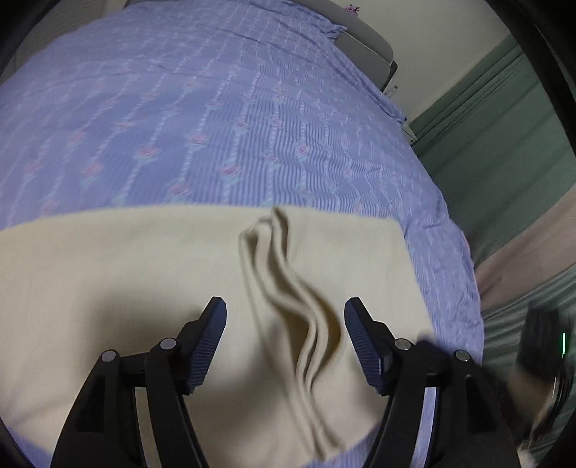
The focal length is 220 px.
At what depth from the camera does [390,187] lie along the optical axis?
1.392ft

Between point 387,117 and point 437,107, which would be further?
point 437,107

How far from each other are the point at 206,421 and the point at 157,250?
0.13 metres

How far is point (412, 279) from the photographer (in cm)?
32.7

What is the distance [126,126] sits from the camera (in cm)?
18.4

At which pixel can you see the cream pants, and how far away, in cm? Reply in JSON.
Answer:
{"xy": [126, 273], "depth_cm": 13.0}

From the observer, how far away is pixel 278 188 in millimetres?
255

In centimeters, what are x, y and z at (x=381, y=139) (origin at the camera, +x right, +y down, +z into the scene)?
(29.4, -32.2, 58.0)

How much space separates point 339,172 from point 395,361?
0.32 metres

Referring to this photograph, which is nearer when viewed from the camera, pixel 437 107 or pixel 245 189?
pixel 245 189

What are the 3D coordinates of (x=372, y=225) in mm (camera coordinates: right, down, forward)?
(132, -29, 318)

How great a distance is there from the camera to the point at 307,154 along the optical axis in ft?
1.03

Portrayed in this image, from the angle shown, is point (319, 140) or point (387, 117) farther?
point (387, 117)

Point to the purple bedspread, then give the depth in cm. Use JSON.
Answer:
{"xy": [215, 107], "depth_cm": 26.3}

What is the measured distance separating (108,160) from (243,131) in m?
0.18

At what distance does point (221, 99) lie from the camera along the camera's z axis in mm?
279

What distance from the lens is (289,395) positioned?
0.15 meters

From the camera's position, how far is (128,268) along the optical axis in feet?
0.43

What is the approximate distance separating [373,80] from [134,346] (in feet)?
5.43
